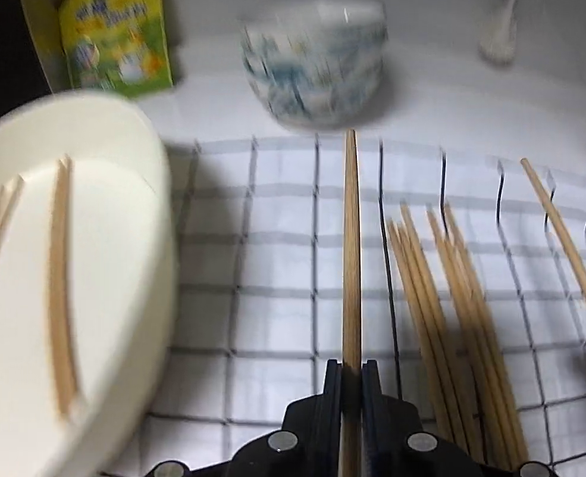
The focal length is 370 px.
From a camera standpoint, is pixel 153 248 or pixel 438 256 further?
pixel 438 256

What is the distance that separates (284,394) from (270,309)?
51 mm

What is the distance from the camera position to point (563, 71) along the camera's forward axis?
0.33m

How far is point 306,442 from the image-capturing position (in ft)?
0.25

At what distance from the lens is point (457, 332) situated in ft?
0.65

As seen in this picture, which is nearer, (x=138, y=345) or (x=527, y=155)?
(x=138, y=345)

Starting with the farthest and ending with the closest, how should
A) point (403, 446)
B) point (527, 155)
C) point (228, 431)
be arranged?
1. point (527, 155)
2. point (228, 431)
3. point (403, 446)

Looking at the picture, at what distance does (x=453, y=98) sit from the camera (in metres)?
0.36

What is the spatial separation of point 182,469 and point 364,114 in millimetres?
327

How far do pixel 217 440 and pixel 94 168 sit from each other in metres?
0.22

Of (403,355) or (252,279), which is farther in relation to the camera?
(252,279)

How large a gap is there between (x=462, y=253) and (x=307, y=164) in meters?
0.13

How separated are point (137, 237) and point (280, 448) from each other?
18.0 cm

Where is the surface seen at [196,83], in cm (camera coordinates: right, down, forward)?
(-11.2, -17.4, 37.4)

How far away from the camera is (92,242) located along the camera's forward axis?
21.6 centimetres

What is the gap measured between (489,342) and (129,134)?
0.876 ft

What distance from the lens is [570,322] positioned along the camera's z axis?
19.6 centimetres

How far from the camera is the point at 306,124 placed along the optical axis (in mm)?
295

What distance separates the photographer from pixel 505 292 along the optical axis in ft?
0.70

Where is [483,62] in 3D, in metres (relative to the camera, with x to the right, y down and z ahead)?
(0.207, -0.211, 0.343)

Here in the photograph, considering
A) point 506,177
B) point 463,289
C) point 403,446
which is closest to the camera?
point 403,446

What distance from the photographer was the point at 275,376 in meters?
0.19

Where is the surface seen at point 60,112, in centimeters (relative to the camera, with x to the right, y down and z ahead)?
(-18.8, -10.3, 23.6)
